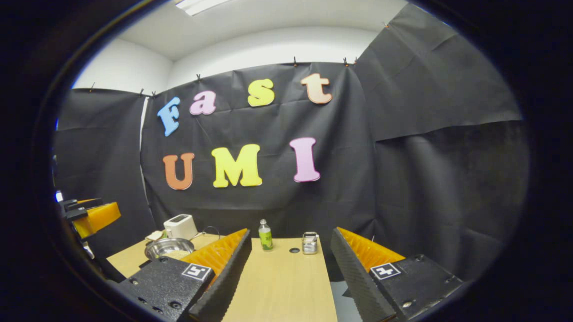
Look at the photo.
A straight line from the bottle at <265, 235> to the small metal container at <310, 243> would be 22.4 centimetres long.
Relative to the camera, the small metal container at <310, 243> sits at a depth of 66.8 centimetres.
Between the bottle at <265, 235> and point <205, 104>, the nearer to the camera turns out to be the bottle at <265, 235>.
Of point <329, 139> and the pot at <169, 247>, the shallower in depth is the pot at <169, 247>.
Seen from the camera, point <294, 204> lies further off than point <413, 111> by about 44.7 centimetres.
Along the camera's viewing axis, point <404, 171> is 64.5 centimetres out.
